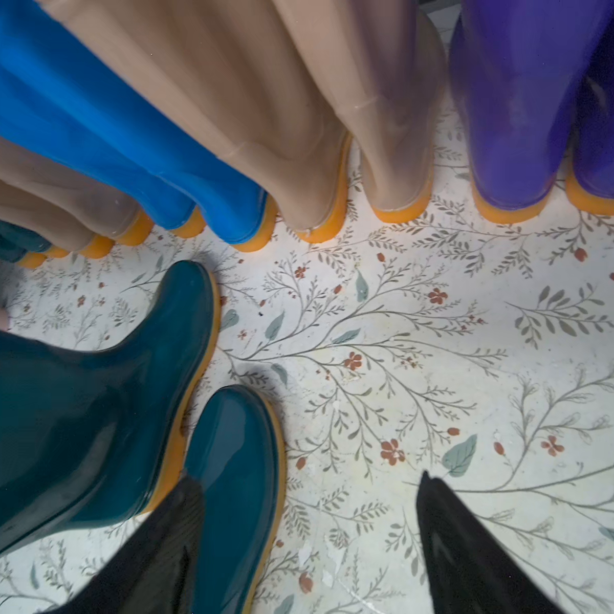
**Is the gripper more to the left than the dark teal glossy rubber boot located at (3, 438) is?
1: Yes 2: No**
2

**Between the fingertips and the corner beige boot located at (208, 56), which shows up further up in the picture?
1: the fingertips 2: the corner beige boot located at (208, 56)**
2

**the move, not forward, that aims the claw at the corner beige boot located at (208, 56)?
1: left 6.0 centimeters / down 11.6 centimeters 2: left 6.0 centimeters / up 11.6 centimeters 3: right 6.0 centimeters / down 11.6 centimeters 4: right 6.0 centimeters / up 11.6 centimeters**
2

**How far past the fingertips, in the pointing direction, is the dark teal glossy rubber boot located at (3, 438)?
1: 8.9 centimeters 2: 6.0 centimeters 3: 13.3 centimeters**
1

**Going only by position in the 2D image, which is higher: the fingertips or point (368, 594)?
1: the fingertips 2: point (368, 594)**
1

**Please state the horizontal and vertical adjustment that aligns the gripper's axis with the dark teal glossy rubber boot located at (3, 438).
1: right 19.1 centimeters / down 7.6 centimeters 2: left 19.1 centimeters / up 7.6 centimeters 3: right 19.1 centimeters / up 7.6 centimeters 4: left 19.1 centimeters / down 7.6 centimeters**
4

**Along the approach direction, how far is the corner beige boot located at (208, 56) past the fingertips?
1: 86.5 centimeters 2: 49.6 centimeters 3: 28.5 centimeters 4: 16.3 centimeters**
4

